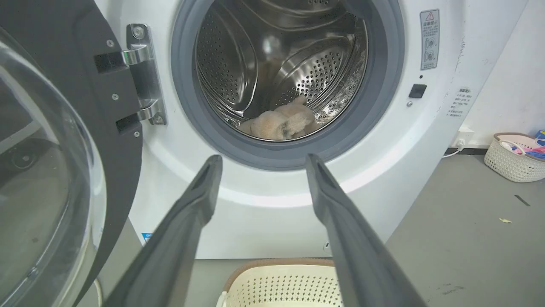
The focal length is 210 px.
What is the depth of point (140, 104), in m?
0.29
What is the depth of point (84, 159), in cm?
17.6
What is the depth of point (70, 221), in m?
0.21
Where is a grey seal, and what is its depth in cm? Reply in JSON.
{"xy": [383, 85], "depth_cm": 31.4}
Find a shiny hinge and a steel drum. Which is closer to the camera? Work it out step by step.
Shiny hinge: at (145, 72), depth: about 28.4 cm
Steel drum: at (238, 64), depth: about 63.7 cm
Depths: 28.4 < 63.7
Closer to the camera: shiny hinge
